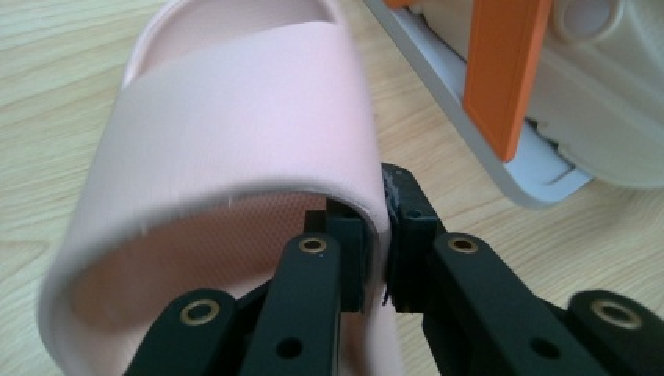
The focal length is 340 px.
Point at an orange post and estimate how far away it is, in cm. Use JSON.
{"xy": [508, 27], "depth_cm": 14.1}
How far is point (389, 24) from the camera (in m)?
0.20
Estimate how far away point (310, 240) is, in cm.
7.9
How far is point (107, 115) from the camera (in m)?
0.15
